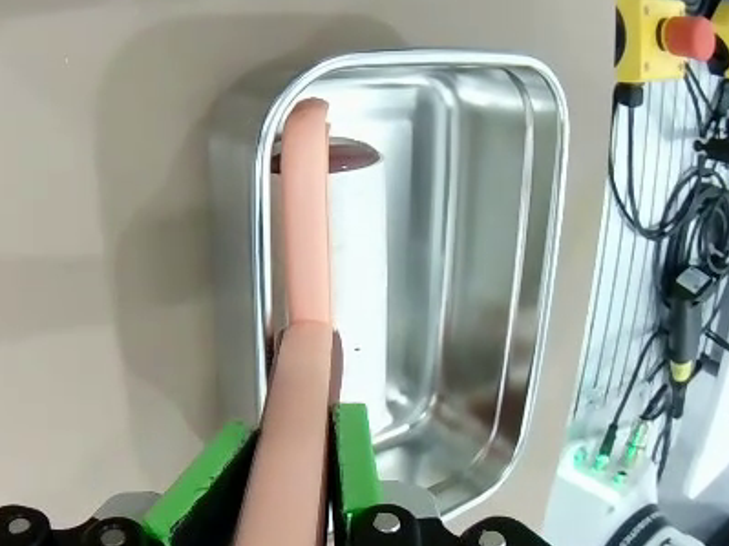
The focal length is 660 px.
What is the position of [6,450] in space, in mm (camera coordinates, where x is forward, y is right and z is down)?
(200, -122, 62)

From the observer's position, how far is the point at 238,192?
189 millimetres

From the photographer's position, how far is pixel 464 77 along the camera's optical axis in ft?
0.80

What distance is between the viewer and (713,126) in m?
0.72

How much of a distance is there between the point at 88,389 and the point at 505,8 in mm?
232

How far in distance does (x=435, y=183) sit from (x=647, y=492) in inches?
22.25

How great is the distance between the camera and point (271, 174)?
174mm

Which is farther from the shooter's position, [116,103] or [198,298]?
[198,298]

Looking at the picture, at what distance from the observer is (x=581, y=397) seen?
0.70 metres

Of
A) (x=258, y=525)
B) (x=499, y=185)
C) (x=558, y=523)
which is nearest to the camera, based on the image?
(x=258, y=525)

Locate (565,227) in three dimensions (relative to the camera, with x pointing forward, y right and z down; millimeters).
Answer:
(345, 108, -24)

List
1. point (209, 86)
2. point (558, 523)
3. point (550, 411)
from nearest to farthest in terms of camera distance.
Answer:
point (209, 86) < point (550, 411) < point (558, 523)

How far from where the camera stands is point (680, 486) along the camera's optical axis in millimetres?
985

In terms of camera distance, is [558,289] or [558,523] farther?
[558,523]

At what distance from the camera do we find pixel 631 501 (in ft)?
2.10

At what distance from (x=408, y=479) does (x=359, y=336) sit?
0.10 metres

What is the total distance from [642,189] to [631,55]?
182 millimetres

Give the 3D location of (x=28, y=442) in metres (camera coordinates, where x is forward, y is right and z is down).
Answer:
(0.204, -0.115, 0.060)

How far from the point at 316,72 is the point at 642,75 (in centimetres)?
44.5

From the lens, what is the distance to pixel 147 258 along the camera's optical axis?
0.21 m

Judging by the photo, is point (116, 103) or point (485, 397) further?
point (485, 397)

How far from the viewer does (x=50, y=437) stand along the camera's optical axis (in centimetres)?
20.9

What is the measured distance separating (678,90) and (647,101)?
0.07 metres
